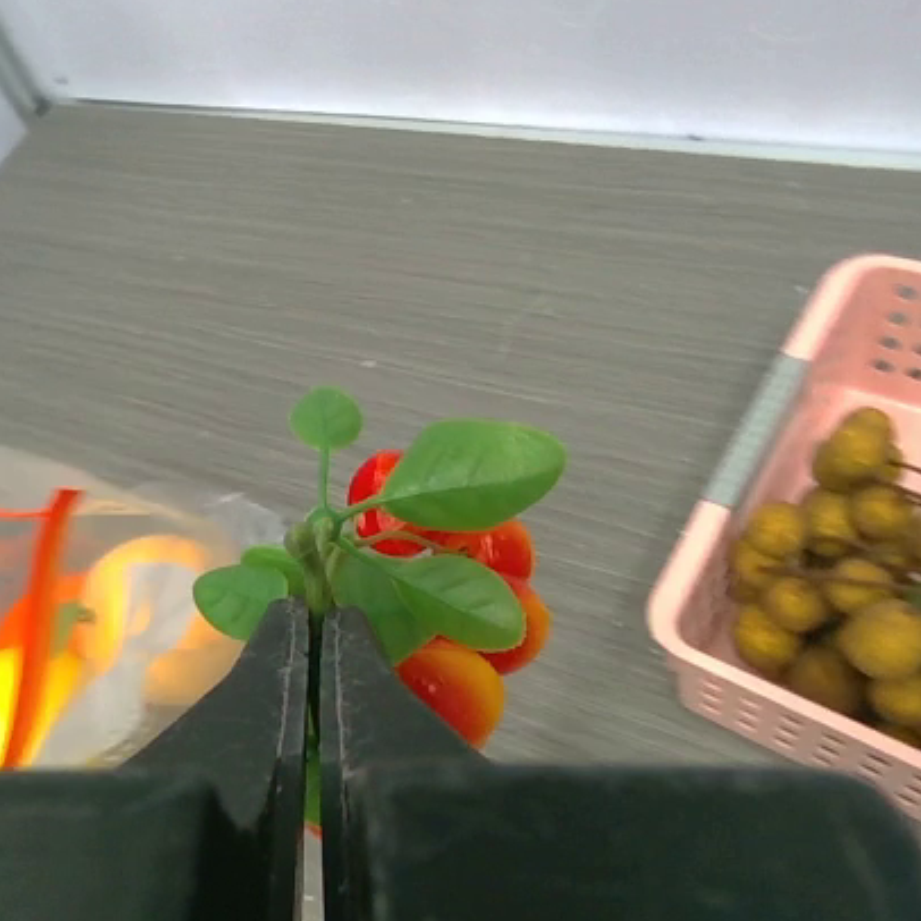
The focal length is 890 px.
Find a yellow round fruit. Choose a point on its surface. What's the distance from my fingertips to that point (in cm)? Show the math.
Where the fingertips would meet: pixel (315, 620), depth ≈ 14.9 cm
Yellow round fruit: pixel (888, 638), depth ≈ 29.1 cm
Forward = object depth - fingertip depth = 29.1 - 14.9 = 14.2 cm
Right of the fingertips ≈ 18.7 cm
Down from the fingertips ≈ 2.3 cm
Distance = sqrt(forward^2 + right^2 + down^2) = sqrt(14.2^2 + 18.7^2 + 2.3^2) = 23.6 cm
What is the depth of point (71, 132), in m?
0.813
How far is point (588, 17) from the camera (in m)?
0.554
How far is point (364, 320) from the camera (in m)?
0.573
